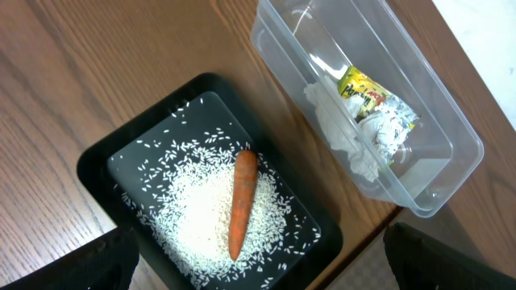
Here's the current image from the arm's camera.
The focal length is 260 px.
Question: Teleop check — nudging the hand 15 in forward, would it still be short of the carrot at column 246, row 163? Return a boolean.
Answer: False

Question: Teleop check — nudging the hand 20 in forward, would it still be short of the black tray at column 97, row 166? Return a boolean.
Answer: False

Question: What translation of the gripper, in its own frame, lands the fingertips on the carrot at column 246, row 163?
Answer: 0.6 in to the left, 3.3 in down, 7.8 in forward.

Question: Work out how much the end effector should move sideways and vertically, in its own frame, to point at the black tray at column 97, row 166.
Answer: 7.1 in to the left, 3.0 in down.

